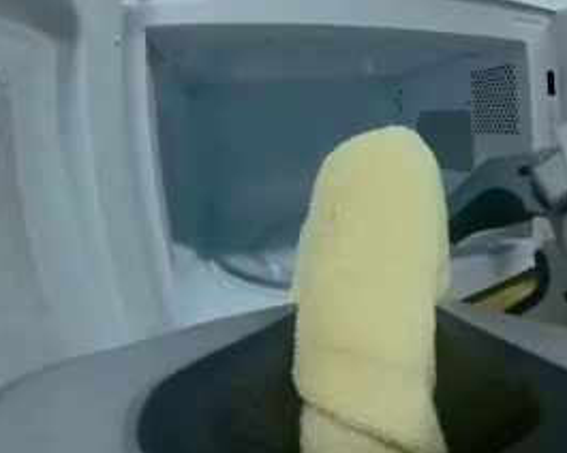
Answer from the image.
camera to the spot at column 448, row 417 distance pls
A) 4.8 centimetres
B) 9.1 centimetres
B
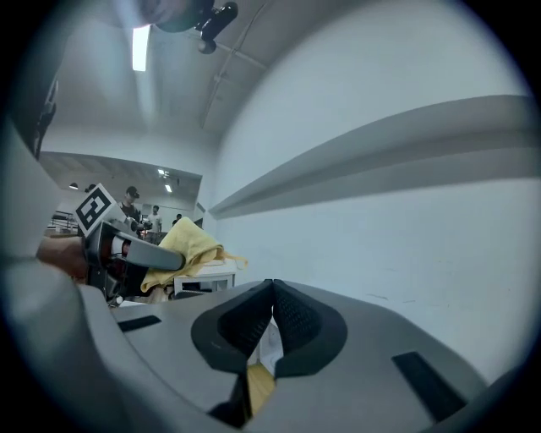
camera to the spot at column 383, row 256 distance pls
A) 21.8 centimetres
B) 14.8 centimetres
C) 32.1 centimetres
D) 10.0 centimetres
C
